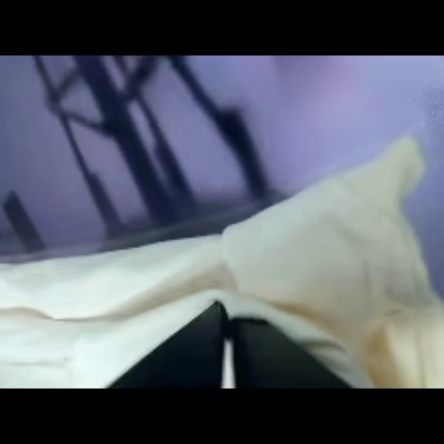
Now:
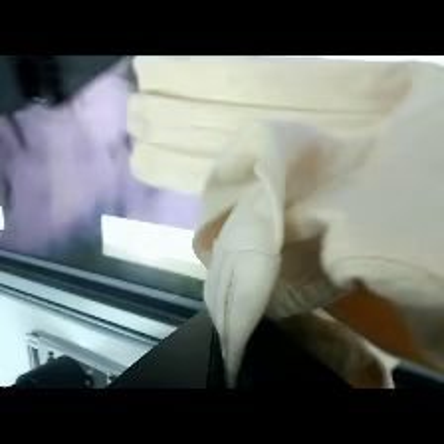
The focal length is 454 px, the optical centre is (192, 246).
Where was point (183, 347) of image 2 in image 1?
on the gripper
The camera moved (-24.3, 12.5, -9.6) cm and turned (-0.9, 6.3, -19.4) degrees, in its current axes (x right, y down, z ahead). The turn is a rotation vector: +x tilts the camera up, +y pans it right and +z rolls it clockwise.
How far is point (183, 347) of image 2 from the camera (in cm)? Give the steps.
Same point in image 1: it moves with the camera, so can't triangulate
Estimated depth ≈ 12.2 cm
